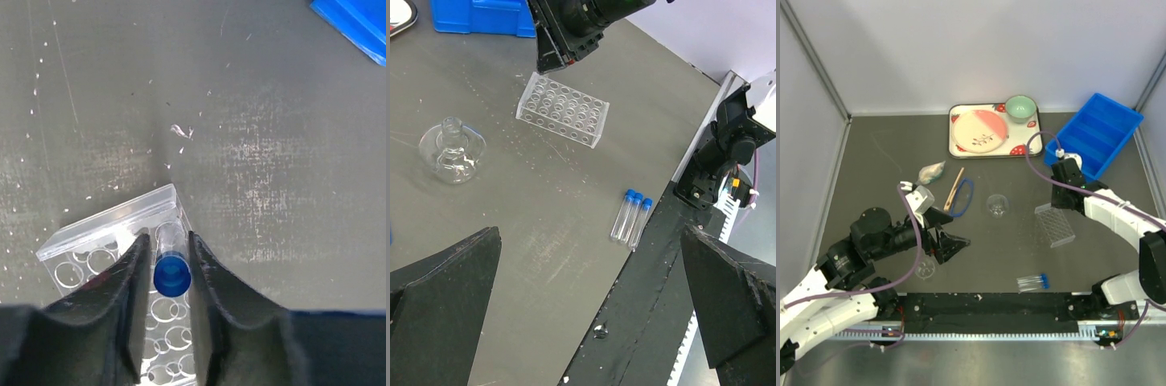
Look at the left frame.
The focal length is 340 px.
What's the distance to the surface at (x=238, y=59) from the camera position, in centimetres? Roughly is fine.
about 18 cm
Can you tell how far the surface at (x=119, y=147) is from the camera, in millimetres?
about 192 mm
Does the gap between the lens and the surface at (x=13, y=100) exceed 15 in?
no
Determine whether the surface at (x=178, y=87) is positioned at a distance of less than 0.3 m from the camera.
yes
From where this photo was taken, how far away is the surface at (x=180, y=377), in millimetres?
about 224 mm
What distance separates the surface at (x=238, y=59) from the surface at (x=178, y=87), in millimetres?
about 35 mm
